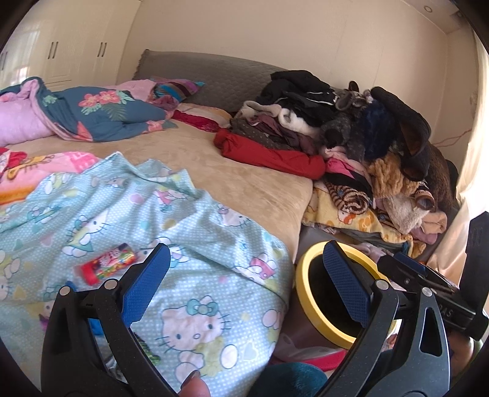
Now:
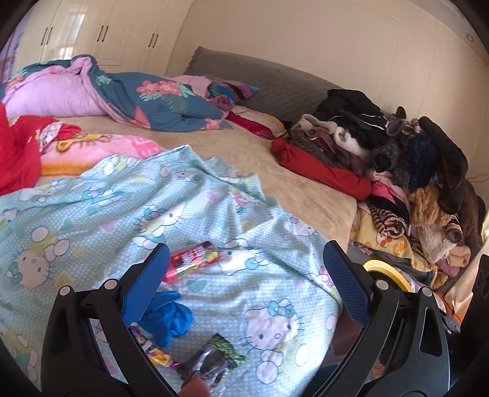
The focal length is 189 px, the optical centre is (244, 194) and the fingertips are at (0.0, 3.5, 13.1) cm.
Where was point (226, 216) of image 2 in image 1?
[149, 216]
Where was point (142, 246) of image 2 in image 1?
[71, 254]
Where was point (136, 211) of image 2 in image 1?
[67, 223]
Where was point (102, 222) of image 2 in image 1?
[42, 238]
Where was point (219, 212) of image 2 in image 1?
[142, 213]
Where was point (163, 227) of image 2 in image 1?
[89, 235]
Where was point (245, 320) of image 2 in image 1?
[161, 320]
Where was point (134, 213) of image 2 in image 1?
[66, 225]
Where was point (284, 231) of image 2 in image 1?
[208, 223]
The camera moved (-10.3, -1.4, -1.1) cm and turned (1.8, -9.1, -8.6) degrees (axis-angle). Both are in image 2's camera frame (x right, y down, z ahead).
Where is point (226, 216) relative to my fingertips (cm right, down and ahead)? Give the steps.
In image 1: (149, 216)
Lens distortion: too large to triangulate
Estimated depth: about 37.6 cm
Right of the camera = (x - centre x) * depth / focal length = (226 - 244) * 37.6 / 189 = -3.6 cm
Down from the camera = (y - centre y) * depth / focal length = (216 - 194) * 37.6 / 189 = 4.4 cm
From the fingertips = (right, down, depth) - fingertips = (-3.6, 4.4, 37.6) - (0.0, 3.5, 13.1) = (-3.6, 0.9, 24.5) cm
Is that point where the fingertips would close? no
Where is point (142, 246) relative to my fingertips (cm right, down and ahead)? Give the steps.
In image 1: (71, 254)
Lens distortion: too large to triangulate
Estimated depth: about 24.1 cm
Right of the camera: about -15.0 cm
Down from the camera: about 7.6 cm
From the fingertips = (right, down, depth) - fingertips = (-15.0, 7.6, 24.1) - (0.0, 3.5, 13.1) = (-15.0, 4.1, 11.0) cm
Is that point where the fingertips would close? no
